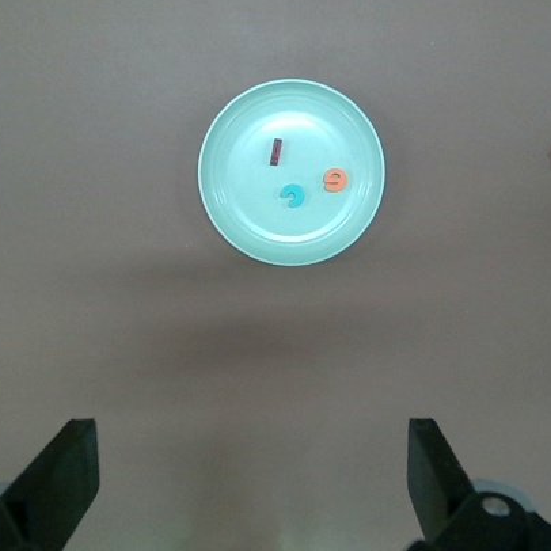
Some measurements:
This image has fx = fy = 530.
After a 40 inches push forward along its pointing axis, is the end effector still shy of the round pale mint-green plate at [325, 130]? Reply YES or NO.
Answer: NO
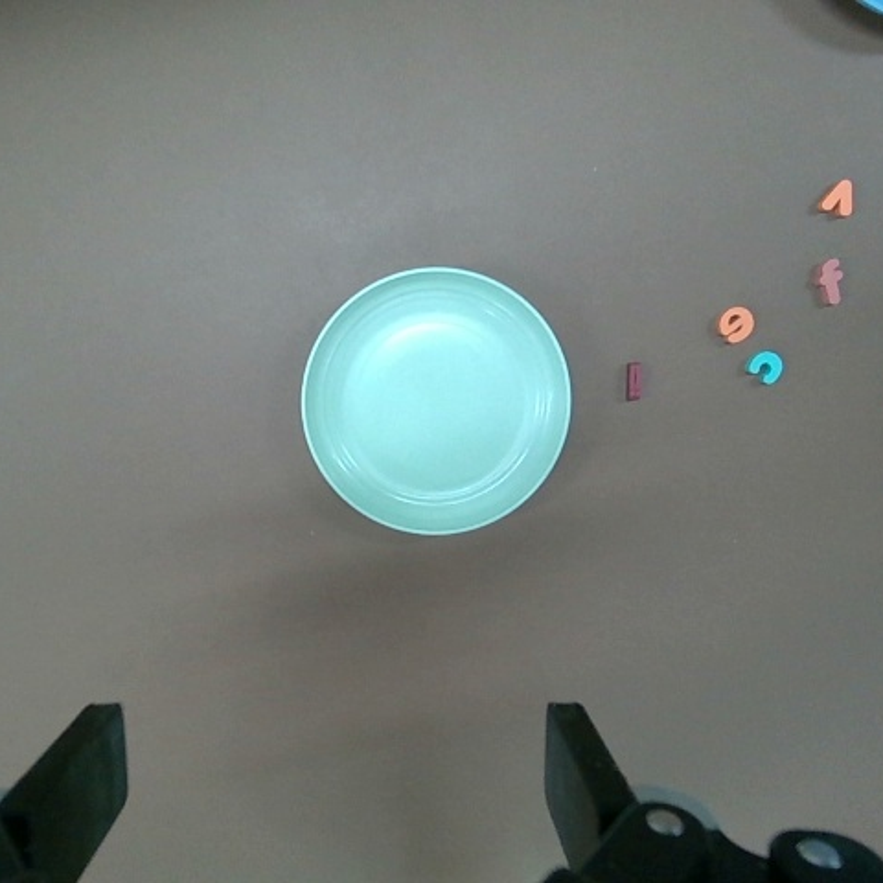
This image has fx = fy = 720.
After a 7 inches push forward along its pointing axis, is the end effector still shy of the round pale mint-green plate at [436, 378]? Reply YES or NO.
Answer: YES
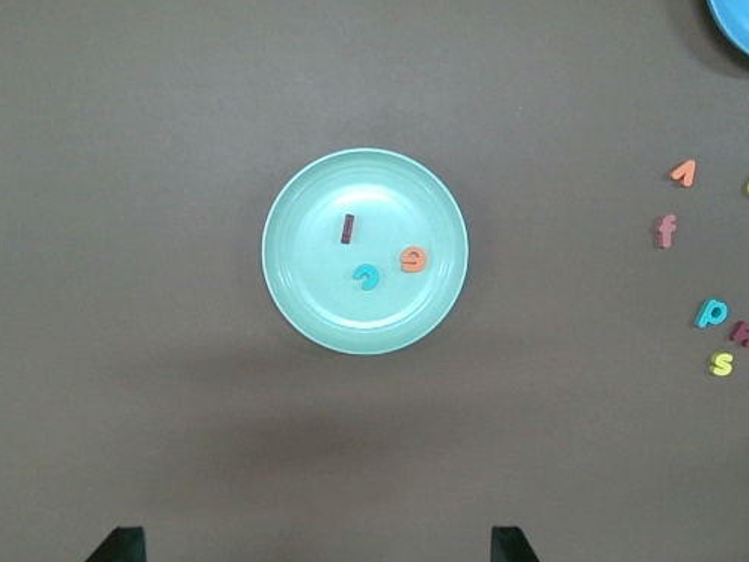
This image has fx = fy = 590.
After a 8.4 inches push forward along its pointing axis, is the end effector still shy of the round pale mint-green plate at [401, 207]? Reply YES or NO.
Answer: YES
